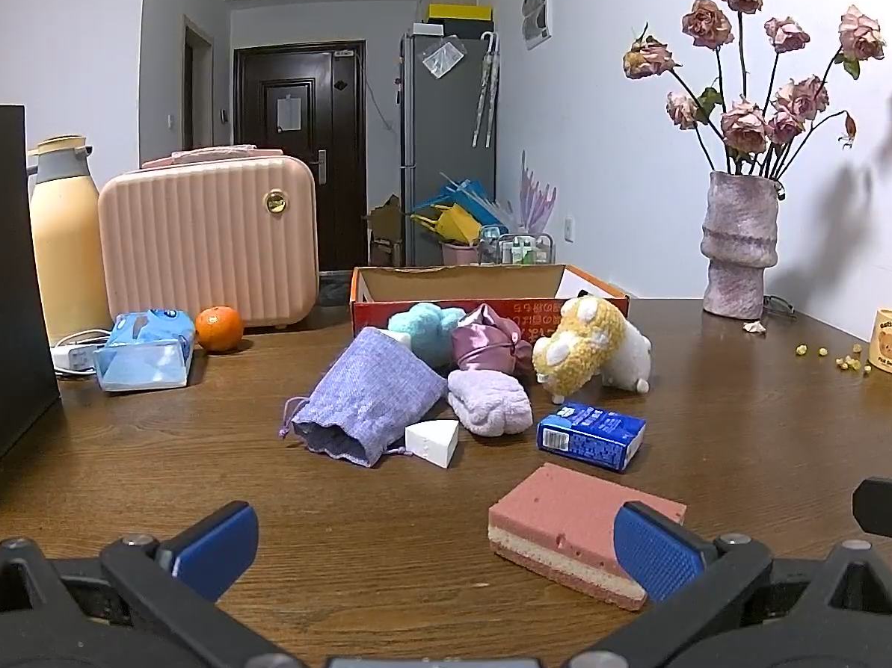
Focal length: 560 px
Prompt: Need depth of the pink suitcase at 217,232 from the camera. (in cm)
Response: Approximately 67.8 centimetres.

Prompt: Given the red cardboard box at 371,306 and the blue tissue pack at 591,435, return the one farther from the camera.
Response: The red cardboard box is further away.

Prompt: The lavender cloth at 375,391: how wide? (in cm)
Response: I'd estimate 8.4 centimetres.

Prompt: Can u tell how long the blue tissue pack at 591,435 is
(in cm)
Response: Somewhere around 7.9 centimetres.

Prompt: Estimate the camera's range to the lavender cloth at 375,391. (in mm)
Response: About 447 millimetres from the camera.

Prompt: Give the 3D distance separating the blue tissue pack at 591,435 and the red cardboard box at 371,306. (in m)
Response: About 0.295 metres.

